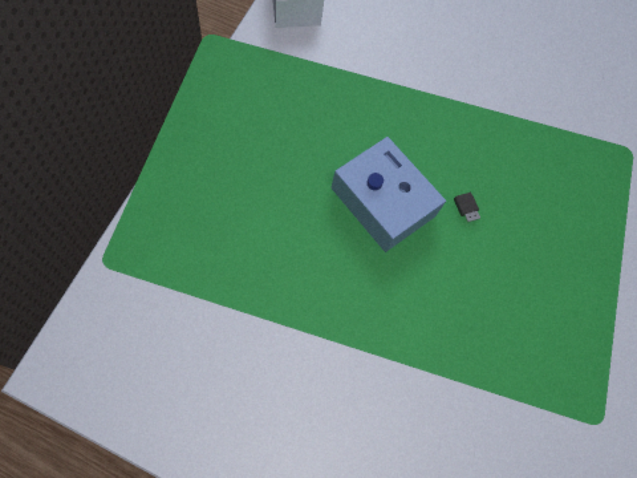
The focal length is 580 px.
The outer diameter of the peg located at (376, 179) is 1.6 cm.
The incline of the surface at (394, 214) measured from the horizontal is 0°.
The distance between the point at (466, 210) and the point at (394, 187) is 8.7 cm.
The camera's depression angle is 68°.
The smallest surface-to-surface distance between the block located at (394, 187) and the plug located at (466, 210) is 2.5 cm.
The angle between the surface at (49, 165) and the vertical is 0°.
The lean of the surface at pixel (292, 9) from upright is 0°.
